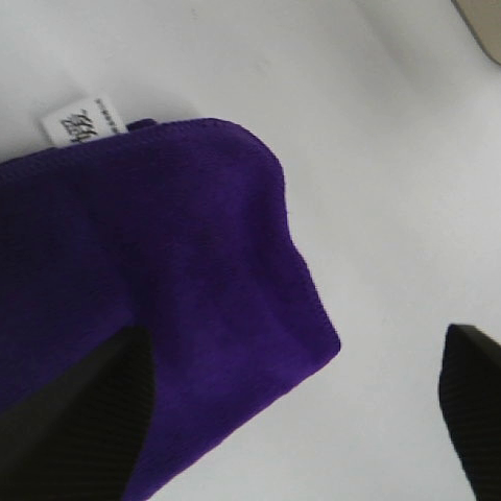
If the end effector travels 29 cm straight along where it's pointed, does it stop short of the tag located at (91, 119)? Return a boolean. False
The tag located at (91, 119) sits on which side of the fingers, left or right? Left
